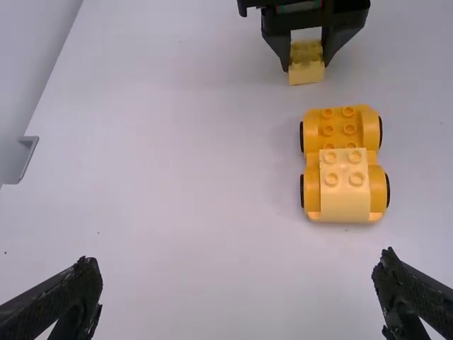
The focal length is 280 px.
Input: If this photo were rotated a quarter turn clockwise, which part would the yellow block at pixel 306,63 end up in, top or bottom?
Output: bottom
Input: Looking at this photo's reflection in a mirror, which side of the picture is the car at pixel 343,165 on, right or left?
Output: left
